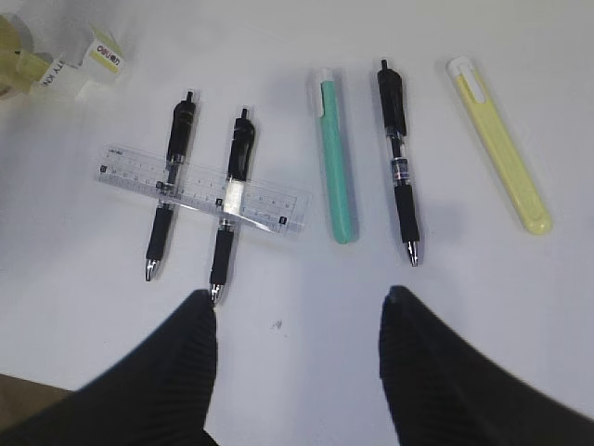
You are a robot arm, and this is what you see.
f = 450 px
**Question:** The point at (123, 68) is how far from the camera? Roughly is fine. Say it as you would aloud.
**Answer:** three hundred eighty-one millimetres

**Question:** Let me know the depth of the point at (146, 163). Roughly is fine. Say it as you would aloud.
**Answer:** three hundred fifty millimetres

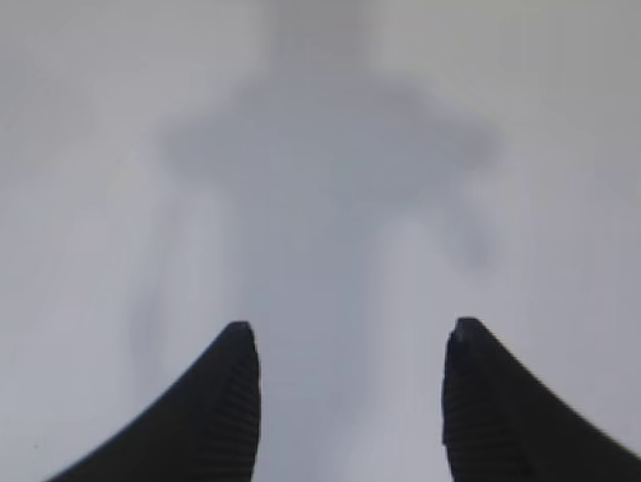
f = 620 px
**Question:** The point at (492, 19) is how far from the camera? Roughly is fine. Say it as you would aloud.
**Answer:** three hundred eleven millimetres

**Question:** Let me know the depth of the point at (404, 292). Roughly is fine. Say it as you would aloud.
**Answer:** three hundred twelve millimetres

